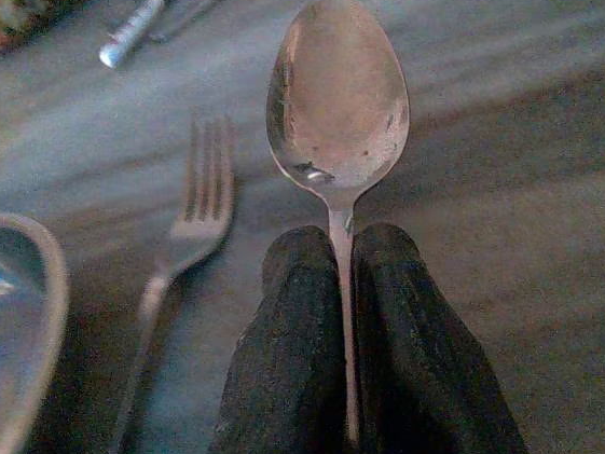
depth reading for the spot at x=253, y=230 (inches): 5.9
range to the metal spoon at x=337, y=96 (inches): 4.9
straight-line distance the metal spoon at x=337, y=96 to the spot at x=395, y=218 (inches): 1.6
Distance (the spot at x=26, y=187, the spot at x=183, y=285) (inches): 5.6
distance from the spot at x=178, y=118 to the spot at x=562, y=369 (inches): 7.6
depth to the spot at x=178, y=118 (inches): 8.7
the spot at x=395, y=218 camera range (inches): 5.2
